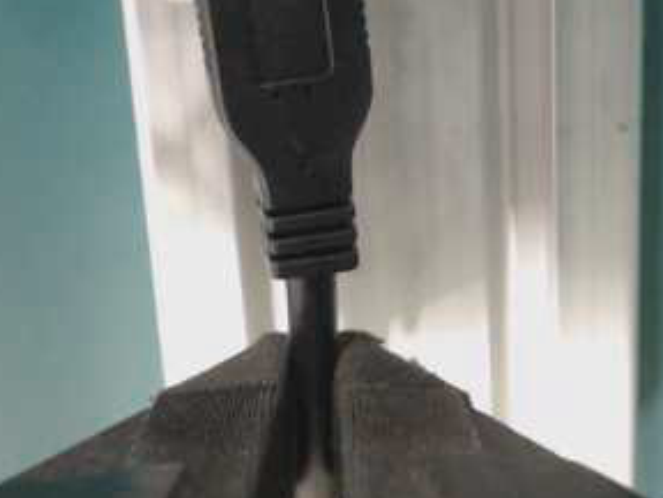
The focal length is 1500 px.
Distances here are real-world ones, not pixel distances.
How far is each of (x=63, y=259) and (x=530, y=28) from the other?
0.073 metres

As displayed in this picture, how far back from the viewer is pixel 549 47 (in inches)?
7.21

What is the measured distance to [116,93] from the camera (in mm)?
202

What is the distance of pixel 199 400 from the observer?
0.410 feet

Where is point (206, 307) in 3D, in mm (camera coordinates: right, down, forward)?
(-17, 8, 201)

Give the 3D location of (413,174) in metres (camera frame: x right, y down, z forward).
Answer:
(0.010, -0.009, 0.191)

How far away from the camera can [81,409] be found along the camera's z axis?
21.6cm

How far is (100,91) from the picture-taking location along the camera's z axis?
202 millimetres

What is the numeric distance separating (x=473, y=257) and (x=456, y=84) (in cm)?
2.4

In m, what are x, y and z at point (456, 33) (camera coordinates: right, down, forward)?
(0.015, -0.026, 0.183)

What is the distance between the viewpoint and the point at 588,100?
188mm

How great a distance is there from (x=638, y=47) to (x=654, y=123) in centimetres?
2.4

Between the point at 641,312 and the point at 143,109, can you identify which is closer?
the point at 143,109

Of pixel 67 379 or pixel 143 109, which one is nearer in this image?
pixel 143 109

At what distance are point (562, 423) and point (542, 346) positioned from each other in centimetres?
1.3

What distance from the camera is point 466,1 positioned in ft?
0.594

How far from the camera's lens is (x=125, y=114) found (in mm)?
203

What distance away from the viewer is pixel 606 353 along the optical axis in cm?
20.5

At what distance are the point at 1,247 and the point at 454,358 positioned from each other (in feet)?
0.212
